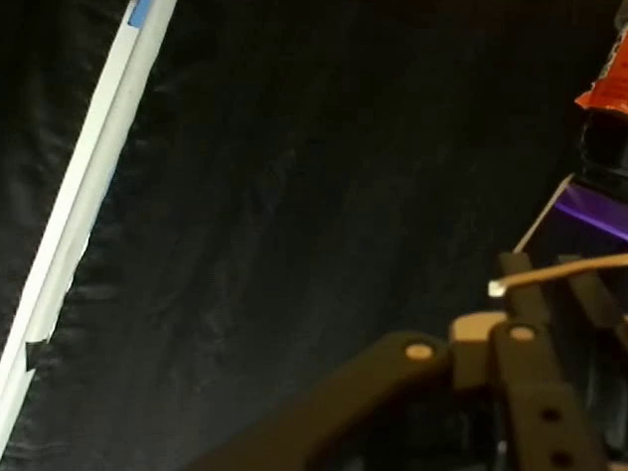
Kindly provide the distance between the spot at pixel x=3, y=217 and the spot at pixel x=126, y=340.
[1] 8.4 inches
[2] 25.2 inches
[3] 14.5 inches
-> 1
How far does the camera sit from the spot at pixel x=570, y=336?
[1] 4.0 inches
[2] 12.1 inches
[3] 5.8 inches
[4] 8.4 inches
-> 3
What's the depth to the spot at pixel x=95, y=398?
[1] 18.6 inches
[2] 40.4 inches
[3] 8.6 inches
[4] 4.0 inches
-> 2
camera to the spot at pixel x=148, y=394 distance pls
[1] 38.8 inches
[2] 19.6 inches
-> 1
